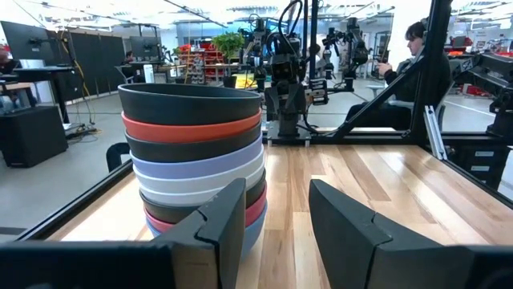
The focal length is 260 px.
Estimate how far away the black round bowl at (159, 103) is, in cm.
24.1
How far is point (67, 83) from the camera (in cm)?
385.7
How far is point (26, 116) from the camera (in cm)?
283.6
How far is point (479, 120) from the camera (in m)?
3.29
